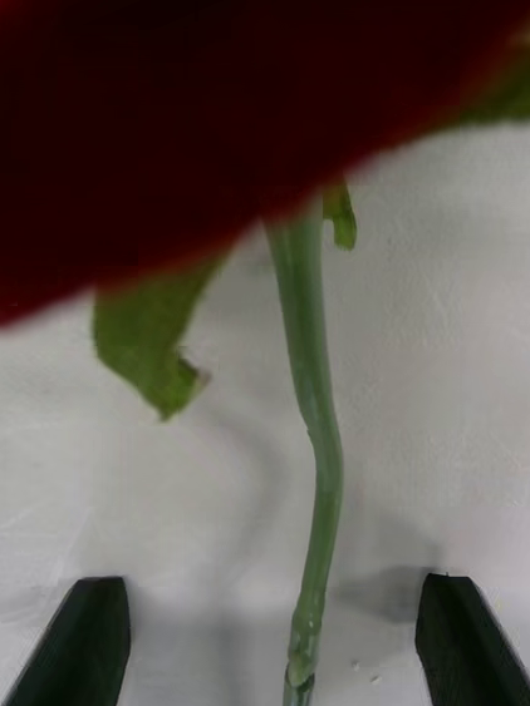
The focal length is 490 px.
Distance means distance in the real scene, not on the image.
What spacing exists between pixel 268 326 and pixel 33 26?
5.8 cm

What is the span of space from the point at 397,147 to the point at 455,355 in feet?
0.12

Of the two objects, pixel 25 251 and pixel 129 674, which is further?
pixel 129 674

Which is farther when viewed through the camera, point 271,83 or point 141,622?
point 141,622

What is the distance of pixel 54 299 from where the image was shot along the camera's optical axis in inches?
3.29

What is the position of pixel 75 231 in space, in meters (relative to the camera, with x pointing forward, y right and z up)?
(0.080, -0.031, 0.020)

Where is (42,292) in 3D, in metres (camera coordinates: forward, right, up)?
(0.083, -0.037, 0.010)

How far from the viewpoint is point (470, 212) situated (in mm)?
82

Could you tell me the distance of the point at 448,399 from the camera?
9.2 cm

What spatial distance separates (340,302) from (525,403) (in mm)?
42

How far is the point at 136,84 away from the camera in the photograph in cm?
7.5

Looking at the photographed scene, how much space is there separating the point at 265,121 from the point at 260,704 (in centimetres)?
12.4

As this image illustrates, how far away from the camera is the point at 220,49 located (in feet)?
0.24

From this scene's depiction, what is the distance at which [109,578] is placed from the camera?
0.10 m

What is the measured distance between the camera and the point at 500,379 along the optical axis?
0.301 feet

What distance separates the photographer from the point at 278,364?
3.50 inches

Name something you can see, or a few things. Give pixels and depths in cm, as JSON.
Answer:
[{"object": "red flower", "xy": [307, 320], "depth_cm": 8.6}]
